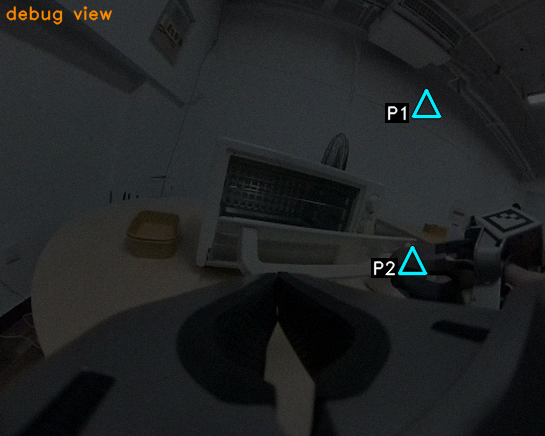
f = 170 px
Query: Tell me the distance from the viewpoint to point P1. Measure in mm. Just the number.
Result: 1644
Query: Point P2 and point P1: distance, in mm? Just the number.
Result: 2989
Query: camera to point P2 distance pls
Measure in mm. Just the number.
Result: 176
